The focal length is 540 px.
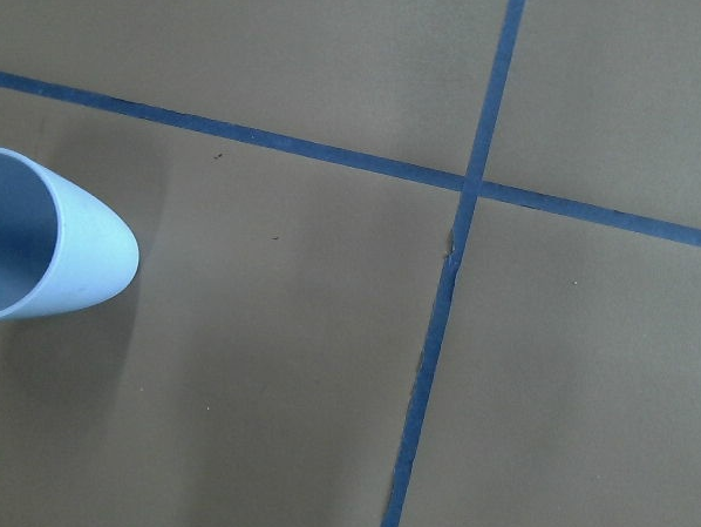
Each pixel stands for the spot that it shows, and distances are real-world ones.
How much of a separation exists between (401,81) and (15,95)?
0.253 m

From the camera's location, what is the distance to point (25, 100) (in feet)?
1.162

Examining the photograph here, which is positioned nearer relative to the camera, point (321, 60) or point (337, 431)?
point (337, 431)

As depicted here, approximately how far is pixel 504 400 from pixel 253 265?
0.561 feet

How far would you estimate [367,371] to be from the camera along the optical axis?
326 millimetres

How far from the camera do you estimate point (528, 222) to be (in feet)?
1.081

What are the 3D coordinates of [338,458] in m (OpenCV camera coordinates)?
(-0.007, 0.116, 0.322)

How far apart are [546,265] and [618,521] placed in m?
0.151

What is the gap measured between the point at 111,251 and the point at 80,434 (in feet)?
0.410

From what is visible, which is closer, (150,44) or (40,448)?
(40,448)

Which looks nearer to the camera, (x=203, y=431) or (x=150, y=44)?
(x=203, y=431)

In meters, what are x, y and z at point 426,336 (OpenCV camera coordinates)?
(0.045, 0.044, 0.326)

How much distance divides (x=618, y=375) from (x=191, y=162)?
0.949ft

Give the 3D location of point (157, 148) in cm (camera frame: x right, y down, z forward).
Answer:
(-12.3, -7.4, 34.6)

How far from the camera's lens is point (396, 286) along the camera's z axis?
33.0cm

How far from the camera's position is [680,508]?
1.014 ft

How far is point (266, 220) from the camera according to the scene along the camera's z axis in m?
0.338

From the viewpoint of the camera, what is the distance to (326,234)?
335 millimetres

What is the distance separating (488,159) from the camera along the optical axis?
13.16 inches

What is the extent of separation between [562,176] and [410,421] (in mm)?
174

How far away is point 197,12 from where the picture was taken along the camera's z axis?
1.162 feet
